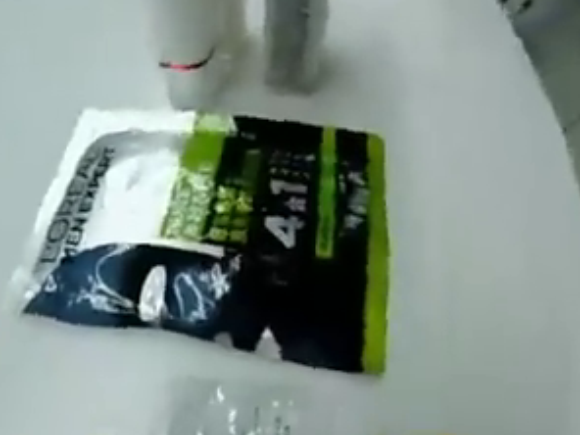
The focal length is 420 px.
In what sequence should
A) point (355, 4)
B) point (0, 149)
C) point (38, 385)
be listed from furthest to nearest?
point (355, 4) → point (0, 149) → point (38, 385)

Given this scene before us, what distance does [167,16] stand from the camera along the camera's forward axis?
15.9 centimetres

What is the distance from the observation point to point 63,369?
0.137 meters

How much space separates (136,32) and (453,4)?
0.866 feet

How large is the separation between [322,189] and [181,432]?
118 millimetres

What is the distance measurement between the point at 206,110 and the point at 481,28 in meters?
0.246

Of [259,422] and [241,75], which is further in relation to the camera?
[241,75]

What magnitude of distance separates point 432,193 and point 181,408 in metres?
0.150

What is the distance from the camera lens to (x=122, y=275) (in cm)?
15.7

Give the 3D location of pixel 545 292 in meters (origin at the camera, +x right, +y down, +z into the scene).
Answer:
(0.128, 0.032, 0.175)

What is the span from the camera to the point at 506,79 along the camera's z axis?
0.261 meters

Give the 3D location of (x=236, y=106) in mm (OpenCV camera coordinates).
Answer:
(-27, -60, 216)

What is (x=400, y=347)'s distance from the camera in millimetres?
155

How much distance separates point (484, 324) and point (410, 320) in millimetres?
37

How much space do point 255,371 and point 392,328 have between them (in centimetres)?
5.7

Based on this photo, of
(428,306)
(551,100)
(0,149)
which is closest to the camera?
(428,306)

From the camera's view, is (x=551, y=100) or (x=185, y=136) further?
(x=551, y=100)

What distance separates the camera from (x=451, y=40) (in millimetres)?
278

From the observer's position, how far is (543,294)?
174 millimetres

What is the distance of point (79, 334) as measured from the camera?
5.73 inches

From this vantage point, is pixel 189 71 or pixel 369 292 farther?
pixel 189 71

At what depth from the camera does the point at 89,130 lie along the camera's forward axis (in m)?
0.201

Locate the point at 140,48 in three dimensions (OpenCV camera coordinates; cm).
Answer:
(-9.4, -11.4, 24.5)
